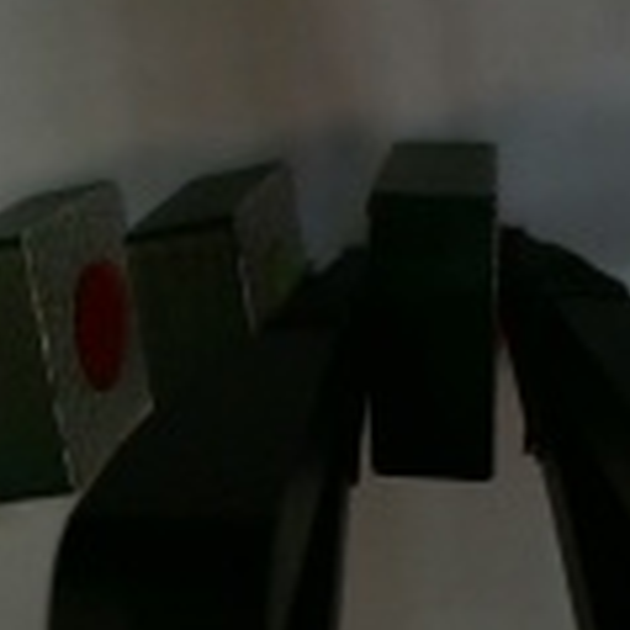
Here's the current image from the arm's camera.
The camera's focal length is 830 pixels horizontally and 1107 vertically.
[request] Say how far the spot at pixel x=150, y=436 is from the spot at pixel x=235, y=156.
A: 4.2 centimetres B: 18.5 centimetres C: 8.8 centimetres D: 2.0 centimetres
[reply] C
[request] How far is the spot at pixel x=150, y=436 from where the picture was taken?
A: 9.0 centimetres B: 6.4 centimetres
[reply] A
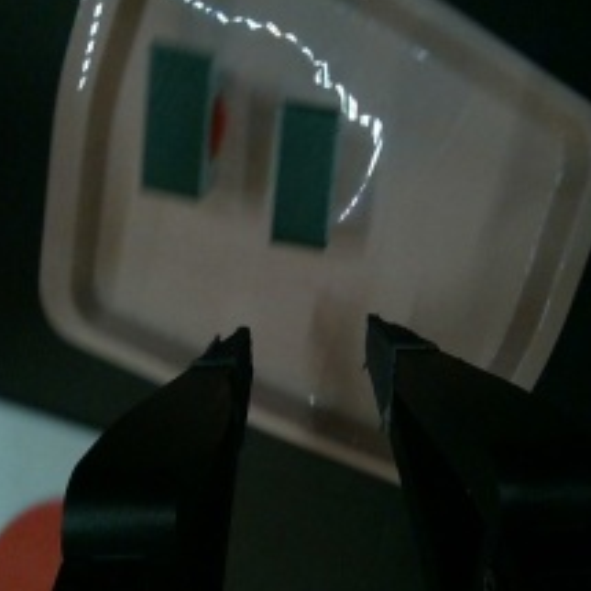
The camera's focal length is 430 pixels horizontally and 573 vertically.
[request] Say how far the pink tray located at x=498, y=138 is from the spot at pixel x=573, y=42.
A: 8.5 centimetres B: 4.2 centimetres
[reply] B
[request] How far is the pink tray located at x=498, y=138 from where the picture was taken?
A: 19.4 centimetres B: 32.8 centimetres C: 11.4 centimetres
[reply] A
